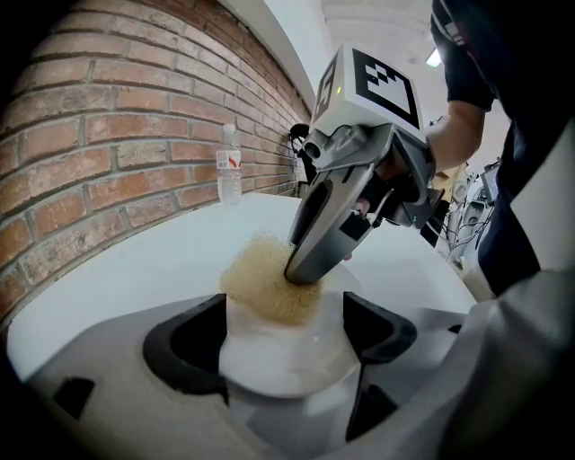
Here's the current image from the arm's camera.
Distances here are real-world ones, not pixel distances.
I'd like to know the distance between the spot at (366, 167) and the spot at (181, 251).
251 mm
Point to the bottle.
(229, 165)
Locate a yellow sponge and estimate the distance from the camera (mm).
(265, 278), 120 mm
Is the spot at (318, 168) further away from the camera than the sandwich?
I can't answer that: there isn't a sandwich in the photo.
